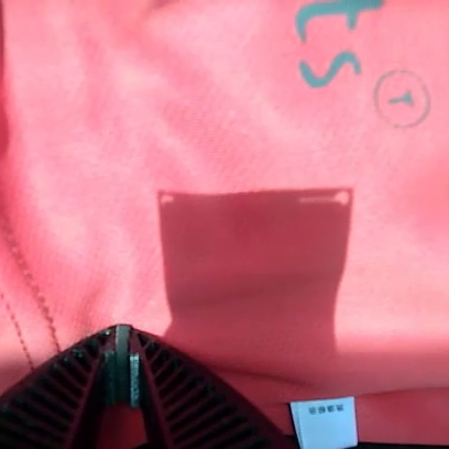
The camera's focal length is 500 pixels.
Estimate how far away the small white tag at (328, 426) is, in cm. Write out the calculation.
Physical size: about 1.6 cm
Edge pixels: (295, 429), (355, 424)
Apparent size = sqrt((355 - 295)^2 + (429 - 424)^2) = 60 px
Distance from the camera = focal length * physical size / apparent size = 500 * 1.6 / 60 = 13.3 cm
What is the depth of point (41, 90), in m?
0.109
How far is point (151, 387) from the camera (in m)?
0.101
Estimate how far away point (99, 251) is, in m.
0.118
